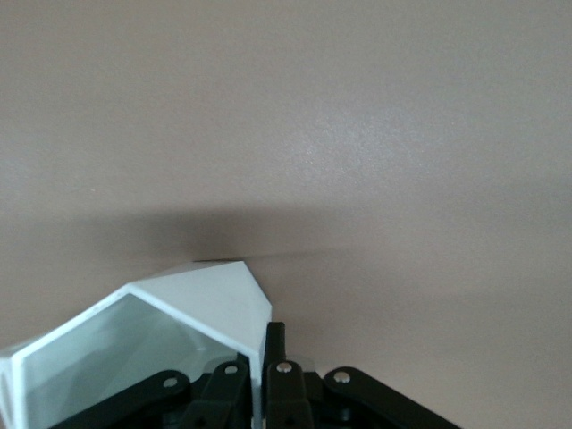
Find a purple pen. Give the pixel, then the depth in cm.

This photo doesn't show any purple pen.

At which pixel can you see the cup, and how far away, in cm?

[206, 303], 14.0 cm

